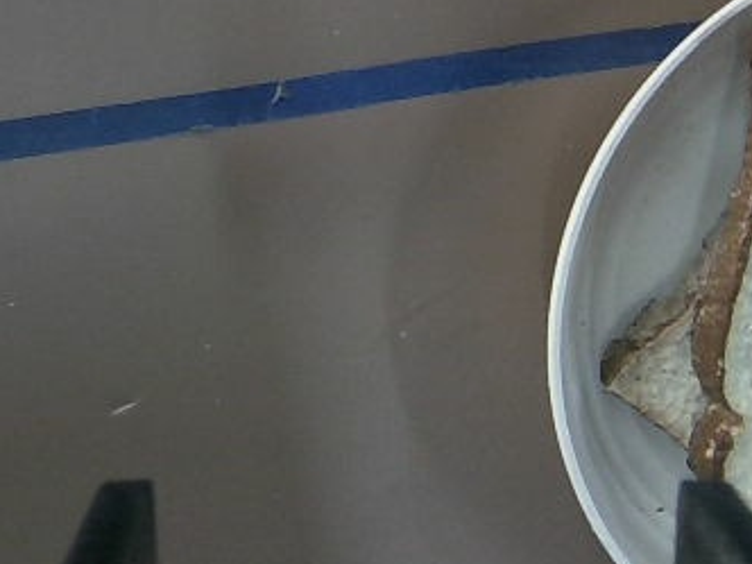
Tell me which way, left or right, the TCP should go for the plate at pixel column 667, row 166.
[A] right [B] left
[A]
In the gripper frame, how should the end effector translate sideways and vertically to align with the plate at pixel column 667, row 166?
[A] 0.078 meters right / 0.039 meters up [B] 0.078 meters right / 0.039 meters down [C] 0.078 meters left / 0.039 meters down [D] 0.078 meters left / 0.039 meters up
[A]
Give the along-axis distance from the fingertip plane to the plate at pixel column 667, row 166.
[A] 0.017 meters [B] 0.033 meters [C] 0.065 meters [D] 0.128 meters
[D]
